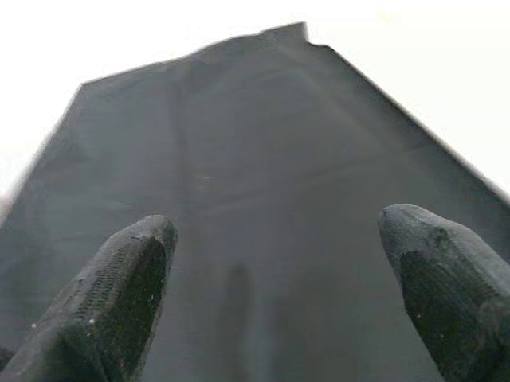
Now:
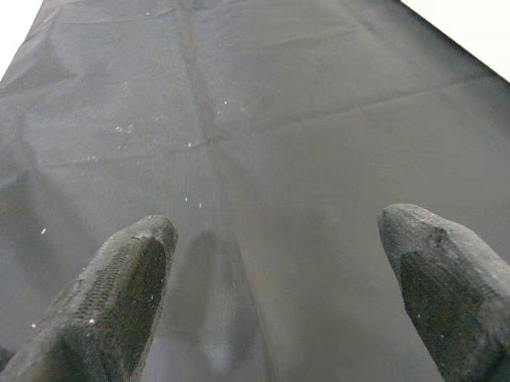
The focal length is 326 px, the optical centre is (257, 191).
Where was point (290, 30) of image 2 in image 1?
[270, 108]
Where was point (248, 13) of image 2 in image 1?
[235, 96]
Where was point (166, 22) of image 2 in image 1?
[166, 108]
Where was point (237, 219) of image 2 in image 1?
[208, 283]
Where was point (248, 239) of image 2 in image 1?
[215, 302]
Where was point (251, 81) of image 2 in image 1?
[232, 156]
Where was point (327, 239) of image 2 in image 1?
[283, 299]
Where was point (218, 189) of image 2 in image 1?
[195, 256]
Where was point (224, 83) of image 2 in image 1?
[209, 160]
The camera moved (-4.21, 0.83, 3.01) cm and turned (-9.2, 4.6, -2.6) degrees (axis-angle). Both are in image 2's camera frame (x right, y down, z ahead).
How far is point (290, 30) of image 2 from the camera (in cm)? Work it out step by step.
In image 1: (270, 108)
Lens distortion: small
With the camera's turn undone = (270, 108) rotated by (9.2, -4.6, 2.6) degrees = (249, 50)
Disparity in x = 249 - 290 = -41 px
Pixels from centre = 249 - 257 = -8 px
Depth = (focal length * move right - pixels from centre * move ahead) / disparity = (326 * (-4.21) - (-8) * 3.01) / (-41) = (-1372.46 - (-24.08)) / (-41) = -1348.38 / (-41) = 32.9 cm
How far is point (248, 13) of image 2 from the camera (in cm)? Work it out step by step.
In image 1: (235, 96)
Lens distortion: small
With the camera's turn undone = (235, 96) rotated by (9.2, -4.6, 2.6) degrees = (212, 33)
Disparity in x = 212 - 248 = -36 px
Pixels from centre = 212 - 257 = -45 px
Depth = (focal length * move right - pixels from centre * move ahead) / disparity = (326 * (-4.21) - (-45) * 3.01) / (-36) = (-1372.46 - (-135.45)) / (-36) = -1237.01 / (-36) = 34.4 cm
